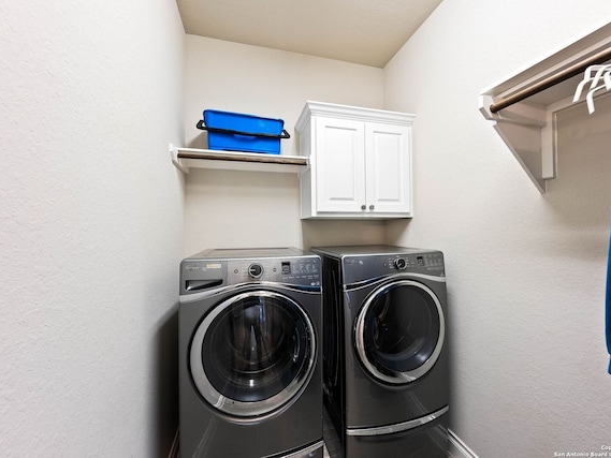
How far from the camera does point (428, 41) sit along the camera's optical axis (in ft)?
5.71

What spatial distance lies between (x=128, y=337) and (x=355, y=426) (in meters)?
1.24

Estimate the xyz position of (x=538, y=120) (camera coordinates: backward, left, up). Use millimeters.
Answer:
(-1046, -995, 464)

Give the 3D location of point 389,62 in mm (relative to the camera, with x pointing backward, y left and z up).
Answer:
(-2213, -762, 1519)

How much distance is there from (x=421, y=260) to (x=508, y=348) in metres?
0.57

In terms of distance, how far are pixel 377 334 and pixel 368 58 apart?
2.28 metres

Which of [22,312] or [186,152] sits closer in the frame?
[22,312]

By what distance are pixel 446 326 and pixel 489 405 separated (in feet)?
1.38

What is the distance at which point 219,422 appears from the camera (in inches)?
44.1

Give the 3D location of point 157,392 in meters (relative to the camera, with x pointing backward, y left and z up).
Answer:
(-1.18, 0.73, -0.80)

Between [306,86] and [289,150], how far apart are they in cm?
60

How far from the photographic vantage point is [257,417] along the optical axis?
1.17 m

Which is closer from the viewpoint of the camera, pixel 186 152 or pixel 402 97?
pixel 186 152

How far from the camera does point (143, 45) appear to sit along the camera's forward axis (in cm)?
100

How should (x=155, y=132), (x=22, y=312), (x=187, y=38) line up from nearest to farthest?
(x=22, y=312) < (x=155, y=132) < (x=187, y=38)

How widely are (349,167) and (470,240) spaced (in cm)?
90

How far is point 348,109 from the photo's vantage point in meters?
1.76

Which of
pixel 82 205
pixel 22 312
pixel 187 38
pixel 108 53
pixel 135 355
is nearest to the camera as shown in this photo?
pixel 22 312

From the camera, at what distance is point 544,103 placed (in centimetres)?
103

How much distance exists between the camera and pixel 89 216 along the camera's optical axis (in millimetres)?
654

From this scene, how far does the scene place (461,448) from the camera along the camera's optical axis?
144cm

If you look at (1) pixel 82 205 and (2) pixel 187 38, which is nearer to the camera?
(1) pixel 82 205

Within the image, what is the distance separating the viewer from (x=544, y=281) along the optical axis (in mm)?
1086
